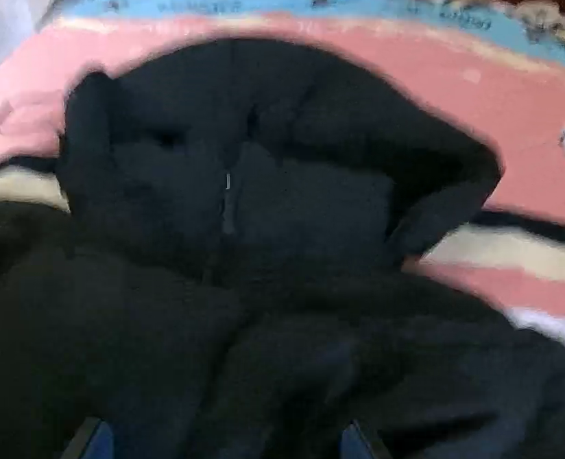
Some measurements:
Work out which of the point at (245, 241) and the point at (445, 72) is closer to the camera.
The nearer one is the point at (245, 241).

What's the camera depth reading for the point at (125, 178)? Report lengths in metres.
Close to 0.265 m.

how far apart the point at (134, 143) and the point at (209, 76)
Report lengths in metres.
Estimated: 0.121 m.

